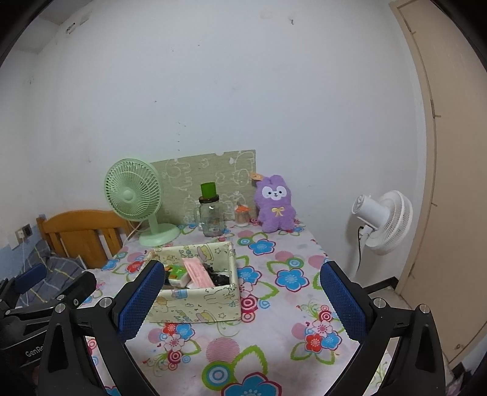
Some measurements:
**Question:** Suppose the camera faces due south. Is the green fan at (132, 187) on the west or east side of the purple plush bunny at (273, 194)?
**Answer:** east

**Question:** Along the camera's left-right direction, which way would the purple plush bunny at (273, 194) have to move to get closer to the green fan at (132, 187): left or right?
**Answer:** left

